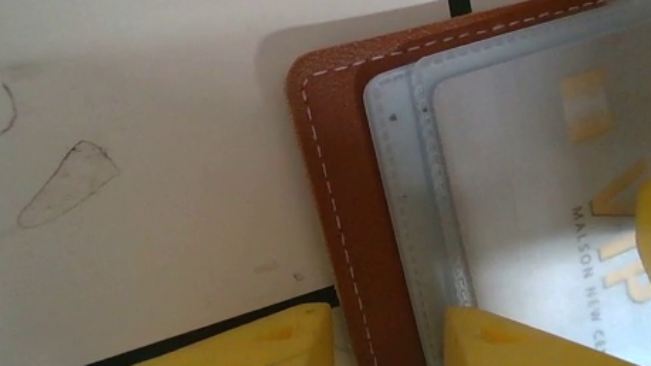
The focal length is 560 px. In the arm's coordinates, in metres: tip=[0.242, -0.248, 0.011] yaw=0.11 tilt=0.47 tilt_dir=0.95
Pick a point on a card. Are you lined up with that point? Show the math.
Card: pixel (553, 168)
Where the gripper would land: (387, 332)
Offset right in the picture ≈ 0.027 m
Offset up in the picture ≈ 0.028 m
Picture right, in the arm's axes = (cos(yaw), sin(yaw)) = (cos(0.11), sin(0.11)) = (0.994, 0.110)
Picture up, in the arm's axes = (-sin(yaw), cos(yaw)) = (-0.110, 0.994)
Move = offset right · picture right + offset up · picture up = 0.027 · (0.994, 0.110) + 0.028 · (-0.110, 0.994) = (0.024, 0.031) m
Target = tip + move = (0.242, -0.248) + (0.024, 0.031) = (0.266, -0.217) m
Distance to move = √(0.024² + 0.031²) = 0.039 m
Lined up (within 0.02 m)? 0.039 ≥ 0.02, so no
